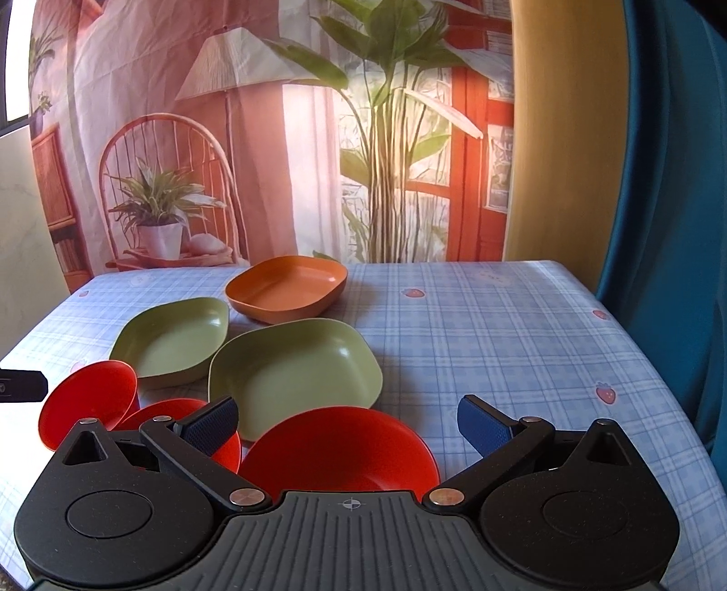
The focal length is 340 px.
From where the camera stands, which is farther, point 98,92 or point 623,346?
point 98,92

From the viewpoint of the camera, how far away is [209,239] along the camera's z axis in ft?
2.179

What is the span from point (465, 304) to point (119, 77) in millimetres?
822

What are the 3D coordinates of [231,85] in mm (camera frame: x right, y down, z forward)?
(-210, -414, 478)

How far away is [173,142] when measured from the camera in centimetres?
54.9

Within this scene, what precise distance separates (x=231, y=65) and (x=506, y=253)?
600 mm

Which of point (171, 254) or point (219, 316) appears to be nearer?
point (219, 316)

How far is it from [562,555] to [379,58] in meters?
0.599

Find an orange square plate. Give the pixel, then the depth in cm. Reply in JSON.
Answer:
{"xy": [286, 287], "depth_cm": 47.9}

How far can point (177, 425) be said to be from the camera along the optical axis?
0.088 meters

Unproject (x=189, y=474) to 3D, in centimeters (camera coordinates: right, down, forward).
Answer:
(-3.3, 3.3, 6.0)

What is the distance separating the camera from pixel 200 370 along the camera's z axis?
30.2cm

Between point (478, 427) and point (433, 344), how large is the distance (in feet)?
0.802

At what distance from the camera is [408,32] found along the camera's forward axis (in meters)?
0.391

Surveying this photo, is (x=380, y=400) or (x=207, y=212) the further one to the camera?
(x=207, y=212)

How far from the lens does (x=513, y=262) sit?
53.4 cm

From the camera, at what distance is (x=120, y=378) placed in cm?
27.0

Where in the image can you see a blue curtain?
(673, 182)

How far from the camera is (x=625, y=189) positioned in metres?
0.438

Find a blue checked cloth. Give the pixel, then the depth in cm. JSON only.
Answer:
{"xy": [477, 328], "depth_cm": 37.3}
